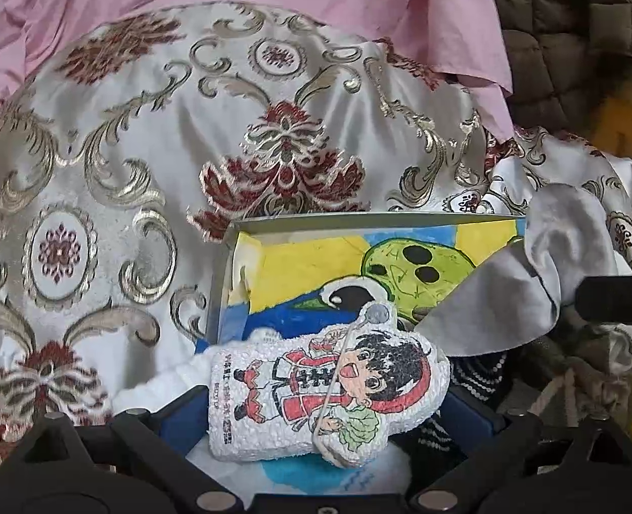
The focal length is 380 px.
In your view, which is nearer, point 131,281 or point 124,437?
point 124,437

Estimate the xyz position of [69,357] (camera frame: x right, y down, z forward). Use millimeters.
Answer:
(-153, 57, 191)

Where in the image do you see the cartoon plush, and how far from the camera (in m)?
[328, 398], 0.119 m

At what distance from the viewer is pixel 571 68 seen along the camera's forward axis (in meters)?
0.438

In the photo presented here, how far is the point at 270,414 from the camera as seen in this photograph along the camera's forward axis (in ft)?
0.383

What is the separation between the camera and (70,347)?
198mm

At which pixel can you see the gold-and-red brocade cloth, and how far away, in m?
[132,215], 0.273 m

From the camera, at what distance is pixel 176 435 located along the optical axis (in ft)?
0.340

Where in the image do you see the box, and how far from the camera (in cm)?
[222, 276], 27.5 cm

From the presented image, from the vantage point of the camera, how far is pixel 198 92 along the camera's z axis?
0.326m

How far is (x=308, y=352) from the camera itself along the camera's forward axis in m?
0.132

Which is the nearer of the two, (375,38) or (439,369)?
(439,369)

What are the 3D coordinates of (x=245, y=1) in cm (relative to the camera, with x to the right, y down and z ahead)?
(-9.9, -35.8, 43.2)

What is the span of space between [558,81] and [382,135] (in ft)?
1.196

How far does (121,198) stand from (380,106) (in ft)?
0.856

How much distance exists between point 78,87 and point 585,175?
1.918 feet

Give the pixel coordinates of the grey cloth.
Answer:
(516, 301)

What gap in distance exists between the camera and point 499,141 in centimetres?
47.9

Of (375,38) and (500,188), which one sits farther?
(375,38)

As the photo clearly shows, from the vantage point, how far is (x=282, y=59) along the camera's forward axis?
373mm

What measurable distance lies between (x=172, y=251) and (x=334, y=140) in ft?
0.586
